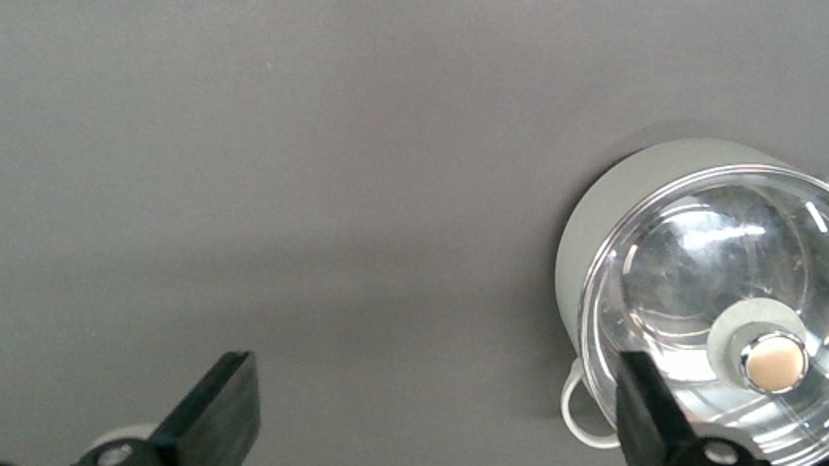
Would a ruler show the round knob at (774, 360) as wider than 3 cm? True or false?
true
